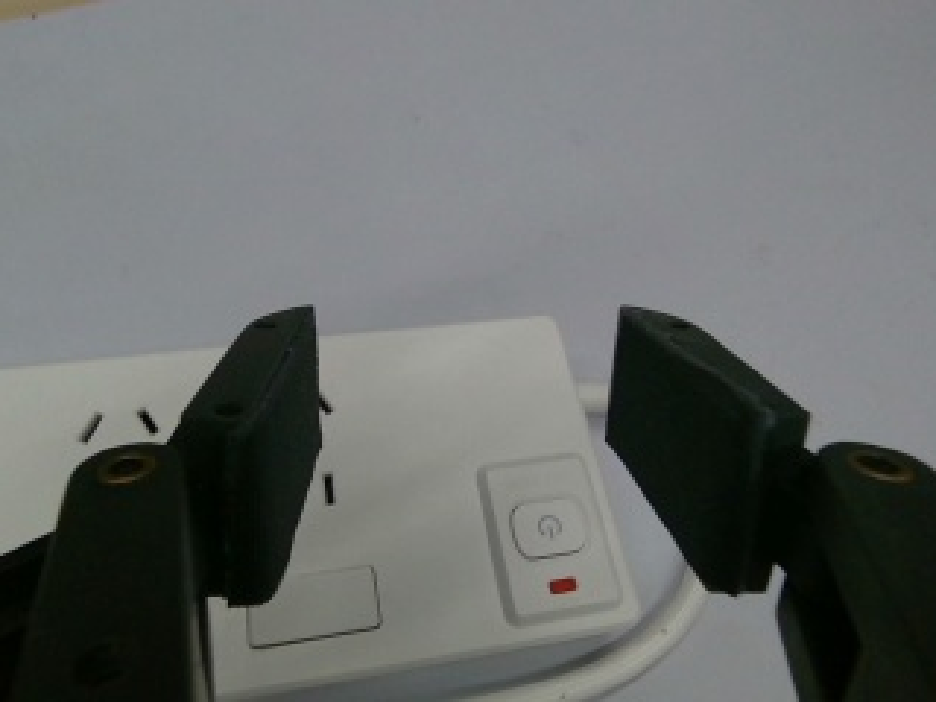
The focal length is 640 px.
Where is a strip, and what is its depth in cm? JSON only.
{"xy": [416, 440], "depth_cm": 16.2}
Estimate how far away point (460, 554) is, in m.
0.150
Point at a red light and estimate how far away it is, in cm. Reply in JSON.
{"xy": [560, 589], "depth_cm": 14.7}
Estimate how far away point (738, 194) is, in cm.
24.3
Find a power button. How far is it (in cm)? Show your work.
Pixel: (551, 527)
Edges: (512, 533), (582, 525)
Size in the image = √((582 − 512)² + (533 − 525)²) = 70 px
Real size ≈ 1.7 cm
Distance from the camera = focal length × real size ÷ size in the image = 640 × 1.7 ÷ 70 = 15.5 cm
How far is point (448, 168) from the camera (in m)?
0.235
